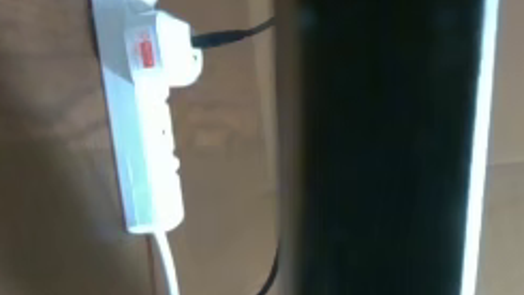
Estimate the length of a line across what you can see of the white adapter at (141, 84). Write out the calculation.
Real span ≈ 6.5 cm
Edges: (106, 90), (197, 75)
Span in pixels = √((197 - 106)² + (90 - 75)²) = 92 px
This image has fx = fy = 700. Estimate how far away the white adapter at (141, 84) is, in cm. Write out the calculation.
Depth = focal length × real span / span in pixels = 700 × 6.5 / 92 = 49.5 cm
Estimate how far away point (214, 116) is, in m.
0.741
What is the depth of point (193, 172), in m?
0.663
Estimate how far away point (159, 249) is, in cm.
56.1
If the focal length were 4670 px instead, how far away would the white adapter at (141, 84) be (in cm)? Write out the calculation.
Depth = focal length × real span / span in pixels = 4670 × 6.5 / 92 = 329.9 cm
